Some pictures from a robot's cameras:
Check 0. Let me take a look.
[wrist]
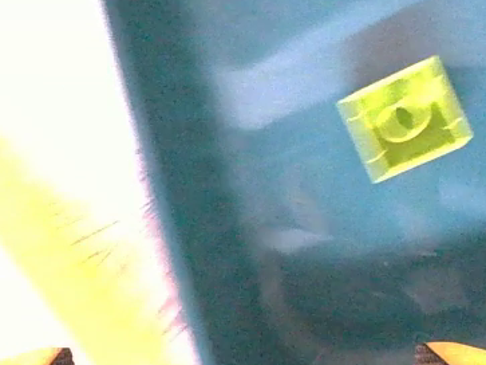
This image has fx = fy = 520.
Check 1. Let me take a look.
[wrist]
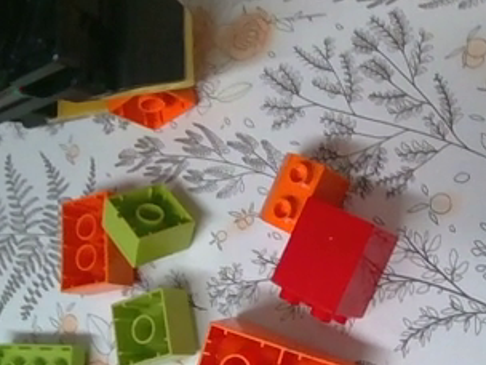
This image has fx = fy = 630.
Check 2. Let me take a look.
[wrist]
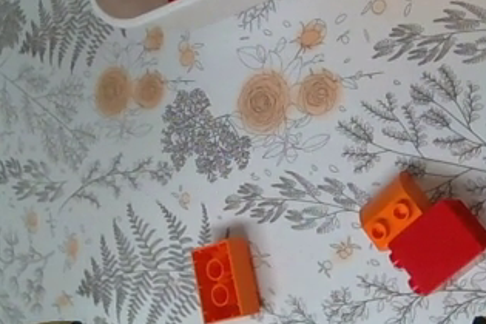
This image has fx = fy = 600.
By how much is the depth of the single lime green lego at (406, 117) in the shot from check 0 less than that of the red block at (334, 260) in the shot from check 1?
0.044 metres
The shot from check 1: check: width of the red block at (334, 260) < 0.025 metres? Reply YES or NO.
NO
